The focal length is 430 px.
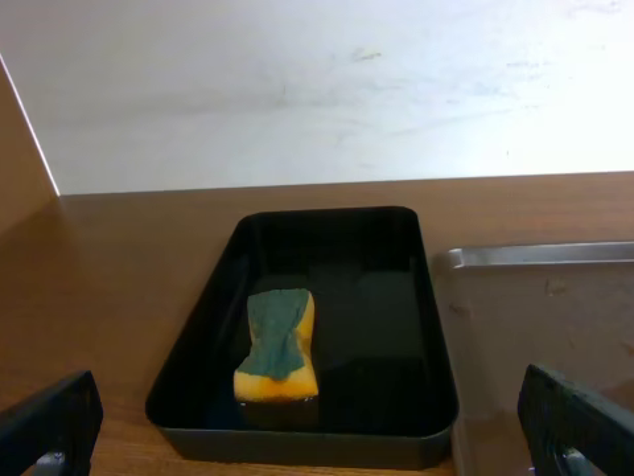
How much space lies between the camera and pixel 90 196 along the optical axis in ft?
2.25

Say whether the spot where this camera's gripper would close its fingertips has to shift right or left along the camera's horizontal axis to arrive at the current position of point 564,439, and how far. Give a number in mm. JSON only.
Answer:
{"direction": "right", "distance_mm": 48}

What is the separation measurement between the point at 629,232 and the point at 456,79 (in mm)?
257

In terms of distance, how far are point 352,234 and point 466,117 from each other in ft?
0.77

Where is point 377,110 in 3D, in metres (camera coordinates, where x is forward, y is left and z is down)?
(0.561, -0.078, -0.167)

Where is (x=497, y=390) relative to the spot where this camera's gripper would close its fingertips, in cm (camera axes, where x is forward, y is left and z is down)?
(19.1, -12.2, 6.8)

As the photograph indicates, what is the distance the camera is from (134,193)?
67.6cm

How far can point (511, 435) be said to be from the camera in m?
0.26

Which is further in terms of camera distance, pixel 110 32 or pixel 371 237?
pixel 110 32

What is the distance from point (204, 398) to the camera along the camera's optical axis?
1.010 feet

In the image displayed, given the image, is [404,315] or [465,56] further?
[465,56]

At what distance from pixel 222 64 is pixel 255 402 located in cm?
44.0

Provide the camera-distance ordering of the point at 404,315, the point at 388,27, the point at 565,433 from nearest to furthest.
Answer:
the point at 565,433 < the point at 404,315 < the point at 388,27

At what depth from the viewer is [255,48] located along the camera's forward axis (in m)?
0.54

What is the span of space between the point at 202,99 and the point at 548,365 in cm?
51.2

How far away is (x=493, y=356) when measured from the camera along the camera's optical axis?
31.1cm

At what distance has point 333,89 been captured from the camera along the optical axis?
1.822 ft

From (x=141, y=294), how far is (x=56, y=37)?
401 mm

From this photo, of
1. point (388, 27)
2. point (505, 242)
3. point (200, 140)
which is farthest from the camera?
point (200, 140)

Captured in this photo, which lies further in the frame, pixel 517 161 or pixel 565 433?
pixel 517 161

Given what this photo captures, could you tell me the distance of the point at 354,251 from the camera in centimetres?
45.7

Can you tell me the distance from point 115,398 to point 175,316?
0.308 feet

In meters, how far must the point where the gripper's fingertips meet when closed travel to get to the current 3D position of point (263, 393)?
0.20

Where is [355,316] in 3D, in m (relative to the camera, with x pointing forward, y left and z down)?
(0.368, -0.033, 0.067)

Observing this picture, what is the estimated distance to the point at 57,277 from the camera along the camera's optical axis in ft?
1.57

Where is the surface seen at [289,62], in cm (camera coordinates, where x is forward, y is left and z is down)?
(54.6, 3.5, -22.3)

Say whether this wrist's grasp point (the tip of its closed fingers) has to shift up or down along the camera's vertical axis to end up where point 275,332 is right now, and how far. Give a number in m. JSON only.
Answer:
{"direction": "down", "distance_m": 0.035}
